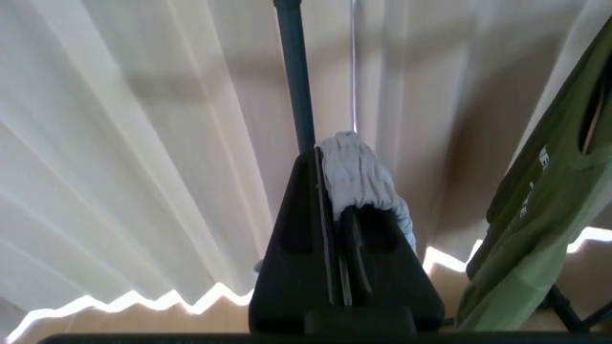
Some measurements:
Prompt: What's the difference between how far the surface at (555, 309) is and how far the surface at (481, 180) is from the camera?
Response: 21.0 cm.

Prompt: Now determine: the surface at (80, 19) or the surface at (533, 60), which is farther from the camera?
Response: It would be the surface at (533, 60).

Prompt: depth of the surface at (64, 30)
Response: Looks like 44.7 cm.

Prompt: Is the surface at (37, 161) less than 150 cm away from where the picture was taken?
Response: Yes.

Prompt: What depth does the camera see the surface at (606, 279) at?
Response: It's about 103.4 cm away.

